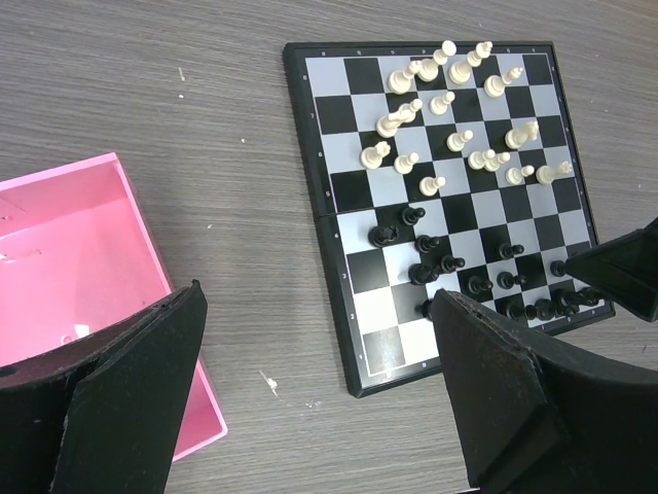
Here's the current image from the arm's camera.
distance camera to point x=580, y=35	43.4 cm
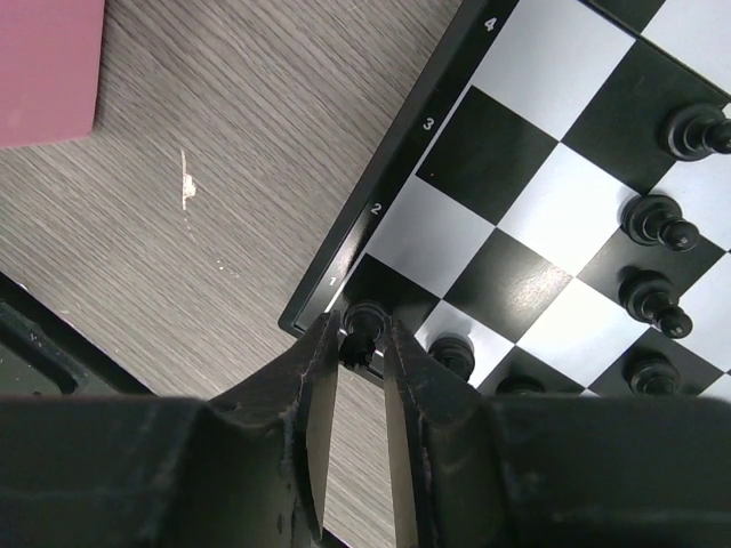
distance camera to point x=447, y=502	6.2 cm
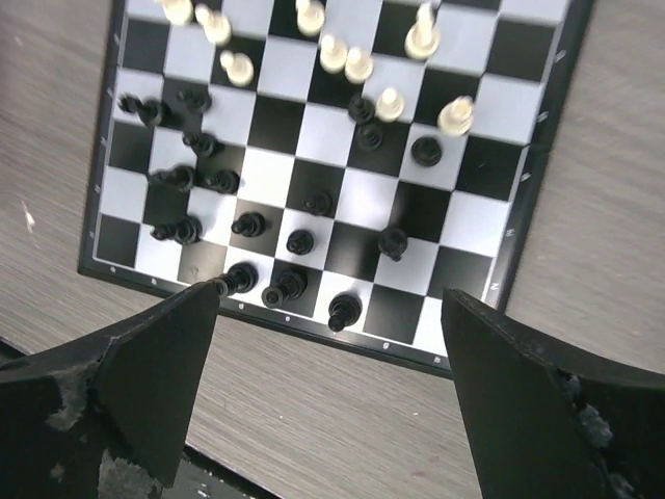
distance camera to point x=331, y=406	27.6 cm
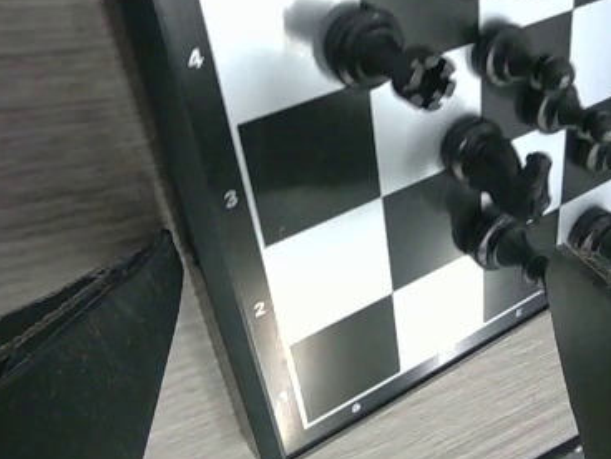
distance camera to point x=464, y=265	18.6 cm
